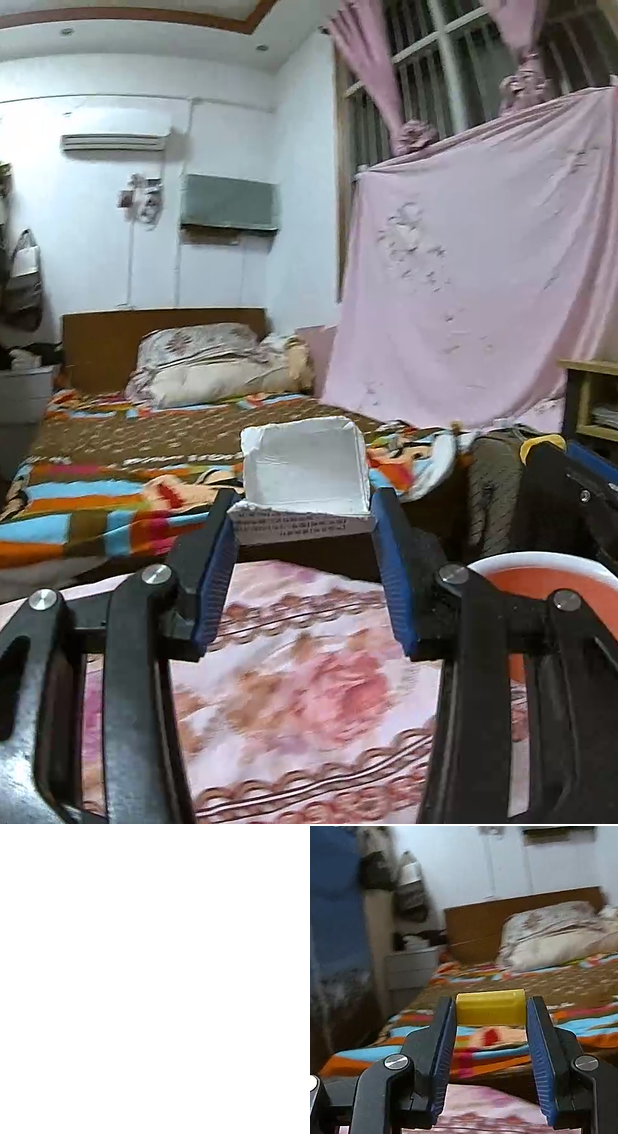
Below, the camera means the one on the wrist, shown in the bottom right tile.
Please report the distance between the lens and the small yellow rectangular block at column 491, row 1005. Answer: Its depth is about 5.0 in.
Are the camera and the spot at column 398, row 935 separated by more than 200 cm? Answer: yes
